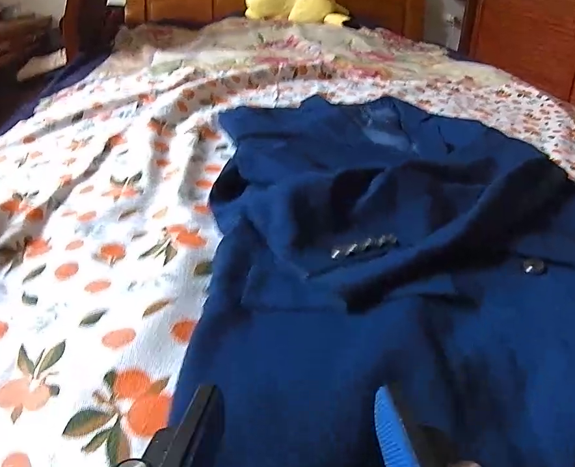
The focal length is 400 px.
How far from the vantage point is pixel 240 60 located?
0.989m

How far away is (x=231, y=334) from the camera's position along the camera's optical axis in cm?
18.2

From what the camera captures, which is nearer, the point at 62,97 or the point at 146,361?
the point at 146,361

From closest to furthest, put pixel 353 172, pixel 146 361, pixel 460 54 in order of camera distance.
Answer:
pixel 146 361 < pixel 353 172 < pixel 460 54

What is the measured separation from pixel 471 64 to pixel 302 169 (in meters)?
0.974

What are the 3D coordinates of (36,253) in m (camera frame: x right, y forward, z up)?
(-0.193, 0.265, -0.008)

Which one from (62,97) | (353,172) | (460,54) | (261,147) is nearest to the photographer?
(353,172)

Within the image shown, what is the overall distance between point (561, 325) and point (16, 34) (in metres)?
1.845

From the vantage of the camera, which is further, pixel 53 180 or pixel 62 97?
pixel 62 97

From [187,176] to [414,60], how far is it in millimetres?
1129

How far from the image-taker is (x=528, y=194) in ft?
1.060

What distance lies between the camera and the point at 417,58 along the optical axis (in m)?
1.233

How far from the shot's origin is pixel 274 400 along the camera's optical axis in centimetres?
14.8

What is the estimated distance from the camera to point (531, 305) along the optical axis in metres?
0.212

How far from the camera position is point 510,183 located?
1.017 feet

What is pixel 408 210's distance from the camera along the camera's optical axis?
10.98 inches

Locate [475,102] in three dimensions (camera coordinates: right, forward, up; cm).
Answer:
(40.4, 77.9, 30.2)

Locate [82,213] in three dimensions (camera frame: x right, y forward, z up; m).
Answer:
(-0.179, 0.318, 0.023)

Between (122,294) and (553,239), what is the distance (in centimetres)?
32.6

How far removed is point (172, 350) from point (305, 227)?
0.110 meters

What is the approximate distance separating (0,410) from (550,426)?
10.26 inches

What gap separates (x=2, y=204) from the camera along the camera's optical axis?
34.1 centimetres
